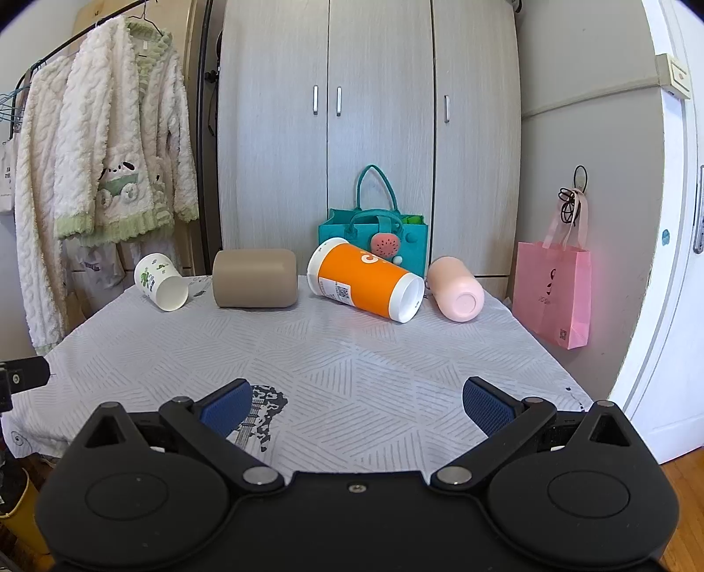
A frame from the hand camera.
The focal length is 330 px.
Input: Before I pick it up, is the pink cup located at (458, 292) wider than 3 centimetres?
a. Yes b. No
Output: a
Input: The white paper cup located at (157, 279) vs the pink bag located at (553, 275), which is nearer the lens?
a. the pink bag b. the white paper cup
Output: b
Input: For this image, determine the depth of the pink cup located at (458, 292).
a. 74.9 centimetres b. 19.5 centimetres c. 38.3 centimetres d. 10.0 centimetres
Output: c
